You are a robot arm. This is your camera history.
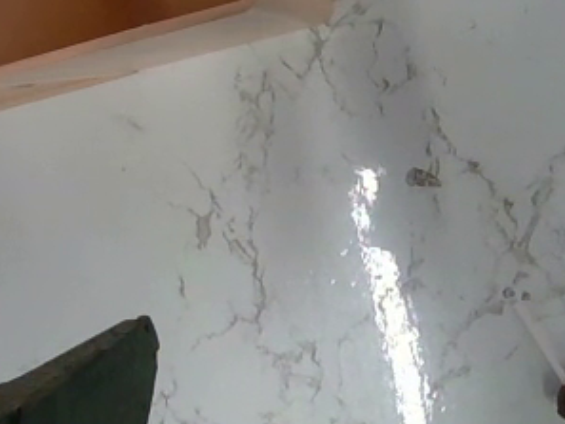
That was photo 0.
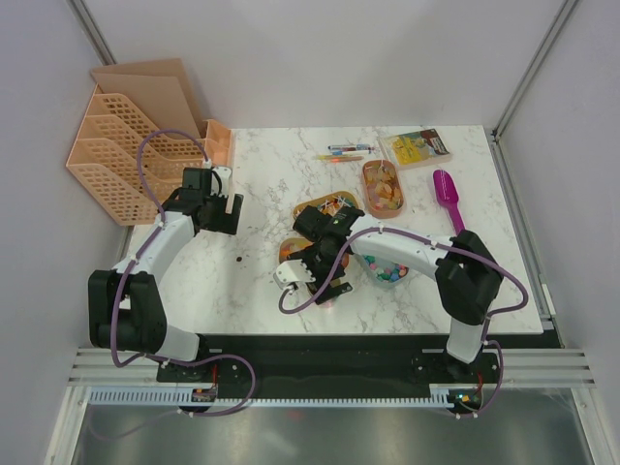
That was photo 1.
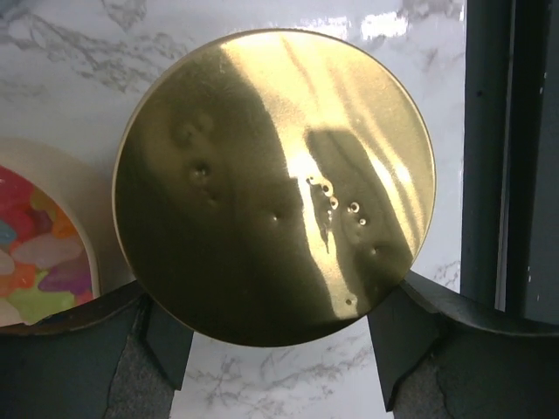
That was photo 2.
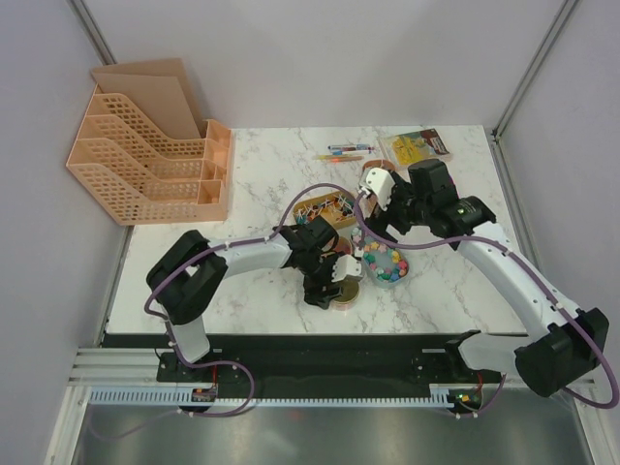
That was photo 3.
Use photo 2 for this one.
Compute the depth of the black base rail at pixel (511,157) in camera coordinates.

17.6 centimeters

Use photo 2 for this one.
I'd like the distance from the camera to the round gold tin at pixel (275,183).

8.4 centimeters

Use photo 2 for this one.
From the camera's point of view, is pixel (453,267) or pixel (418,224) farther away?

Pixel (453,267)

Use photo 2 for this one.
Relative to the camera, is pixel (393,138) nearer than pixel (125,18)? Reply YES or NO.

YES

